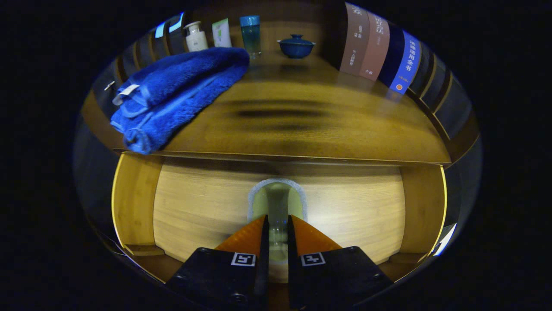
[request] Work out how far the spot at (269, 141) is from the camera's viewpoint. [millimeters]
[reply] around 100 mm
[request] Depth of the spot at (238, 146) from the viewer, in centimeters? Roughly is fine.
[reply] around 10 cm
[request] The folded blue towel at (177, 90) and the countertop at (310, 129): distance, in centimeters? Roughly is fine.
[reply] around 13 cm
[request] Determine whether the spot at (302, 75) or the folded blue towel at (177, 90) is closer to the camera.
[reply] the folded blue towel at (177, 90)
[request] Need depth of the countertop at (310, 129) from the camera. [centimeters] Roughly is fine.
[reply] around 11 cm
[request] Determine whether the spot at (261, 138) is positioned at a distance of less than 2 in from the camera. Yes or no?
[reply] no
